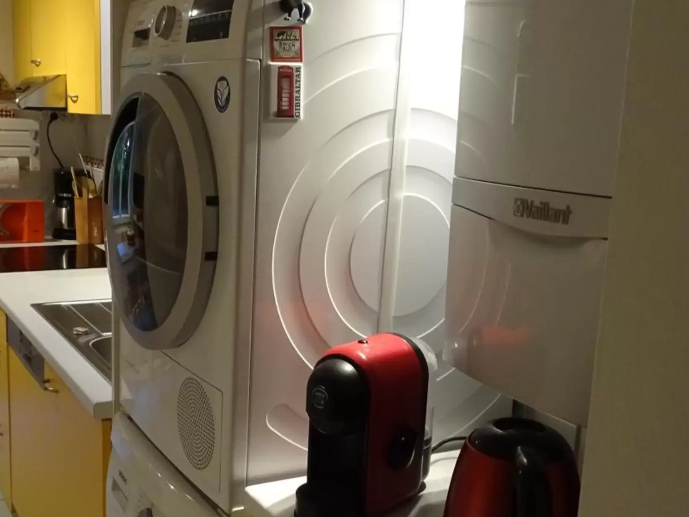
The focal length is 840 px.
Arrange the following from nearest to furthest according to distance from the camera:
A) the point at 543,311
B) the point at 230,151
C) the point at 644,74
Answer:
the point at 644,74
the point at 543,311
the point at 230,151

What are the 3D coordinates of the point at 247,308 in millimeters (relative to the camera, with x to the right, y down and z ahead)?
(-146, 75, 1253)

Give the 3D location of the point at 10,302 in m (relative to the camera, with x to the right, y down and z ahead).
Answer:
(-1.01, 0.13, 2.49)

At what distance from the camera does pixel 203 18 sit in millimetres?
1279

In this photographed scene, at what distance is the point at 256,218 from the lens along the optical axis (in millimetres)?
1234

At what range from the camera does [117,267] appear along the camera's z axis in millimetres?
1586

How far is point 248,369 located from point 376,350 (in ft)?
0.72

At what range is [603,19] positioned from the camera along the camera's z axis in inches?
33.1

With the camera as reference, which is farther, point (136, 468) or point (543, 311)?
point (136, 468)

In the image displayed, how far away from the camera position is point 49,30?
311 cm

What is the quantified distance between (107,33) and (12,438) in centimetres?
132

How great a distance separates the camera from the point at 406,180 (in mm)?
1371

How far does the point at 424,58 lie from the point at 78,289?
1.76 meters

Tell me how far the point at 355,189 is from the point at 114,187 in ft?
1.69

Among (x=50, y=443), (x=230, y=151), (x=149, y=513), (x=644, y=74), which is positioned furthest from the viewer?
(x=50, y=443)

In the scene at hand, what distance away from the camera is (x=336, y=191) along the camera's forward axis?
51.1 inches

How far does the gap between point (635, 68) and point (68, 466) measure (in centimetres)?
180

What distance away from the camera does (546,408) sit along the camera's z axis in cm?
93

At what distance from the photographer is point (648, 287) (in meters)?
0.54

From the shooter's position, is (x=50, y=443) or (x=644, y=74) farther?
(x=50, y=443)

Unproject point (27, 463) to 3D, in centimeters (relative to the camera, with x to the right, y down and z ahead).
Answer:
(-95, 62, 244)

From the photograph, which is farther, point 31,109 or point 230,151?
point 31,109

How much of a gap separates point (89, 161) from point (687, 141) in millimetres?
3573
